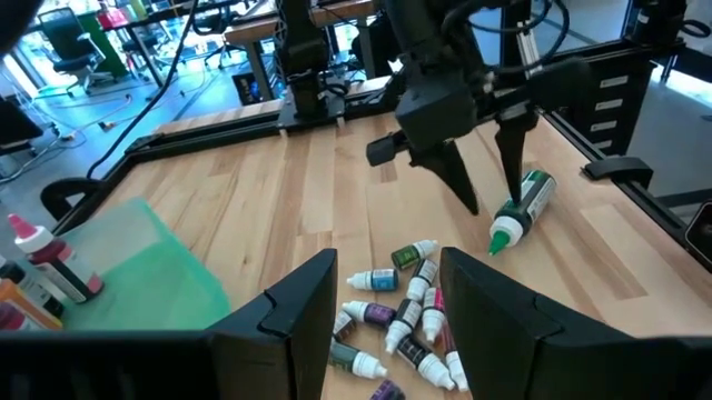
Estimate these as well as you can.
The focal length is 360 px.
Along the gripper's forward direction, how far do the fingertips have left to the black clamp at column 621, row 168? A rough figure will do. The black clamp at column 621, row 168 is 11 inches ahead.
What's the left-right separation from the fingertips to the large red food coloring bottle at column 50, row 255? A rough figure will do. Approximately 13 inches to the left.
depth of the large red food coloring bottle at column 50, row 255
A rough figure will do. I'd say 15 inches.
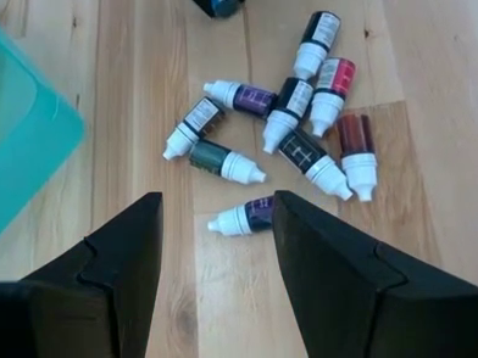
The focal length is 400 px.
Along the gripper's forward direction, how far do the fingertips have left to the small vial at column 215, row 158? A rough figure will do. The small vial at column 215, row 158 is 5 inches ahead.
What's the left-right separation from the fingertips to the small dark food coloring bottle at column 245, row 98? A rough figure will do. Approximately 1 inch to the right.
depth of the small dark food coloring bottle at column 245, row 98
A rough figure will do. I'd say 10 inches.
